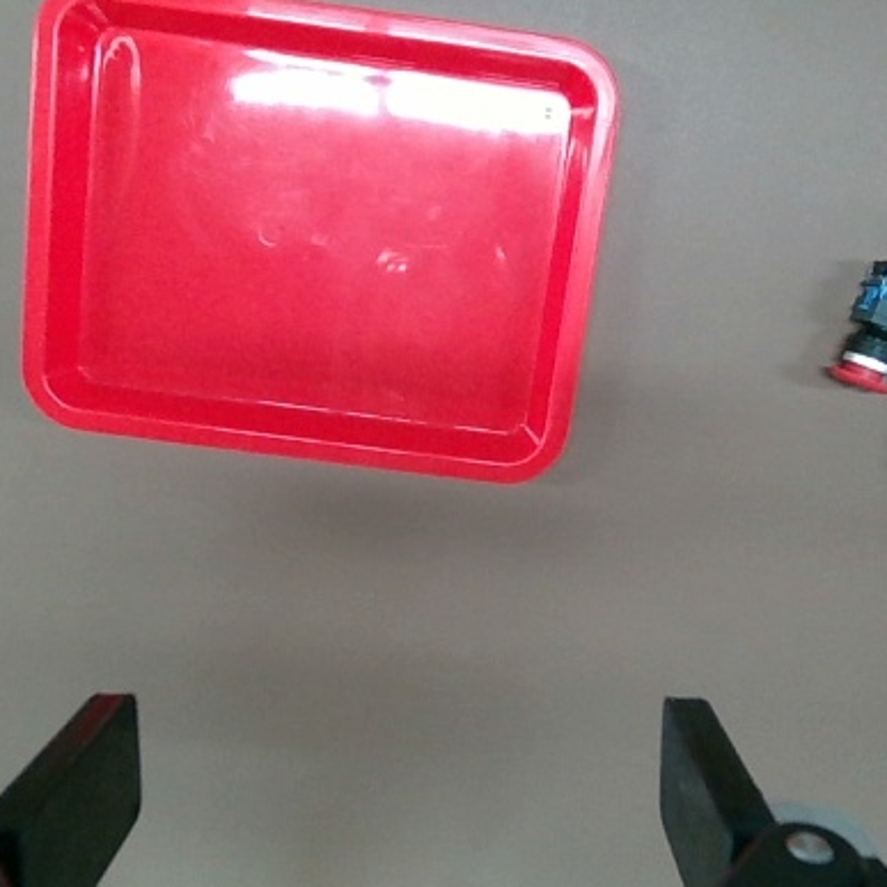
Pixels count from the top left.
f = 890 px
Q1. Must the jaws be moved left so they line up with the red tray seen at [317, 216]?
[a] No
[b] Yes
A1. [b] Yes

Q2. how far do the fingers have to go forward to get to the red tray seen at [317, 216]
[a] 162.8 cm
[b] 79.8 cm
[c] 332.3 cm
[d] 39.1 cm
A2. [d] 39.1 cm

